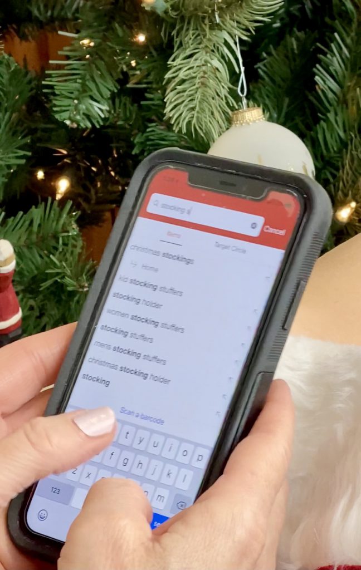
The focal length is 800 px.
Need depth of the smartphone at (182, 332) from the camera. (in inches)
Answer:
12.0
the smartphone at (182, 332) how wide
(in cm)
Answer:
7.5
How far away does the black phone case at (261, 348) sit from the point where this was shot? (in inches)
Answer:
11.5
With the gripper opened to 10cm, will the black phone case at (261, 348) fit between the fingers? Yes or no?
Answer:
Yes
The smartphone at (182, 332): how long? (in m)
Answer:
0.166
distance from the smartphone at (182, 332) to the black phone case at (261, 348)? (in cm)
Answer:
3.1
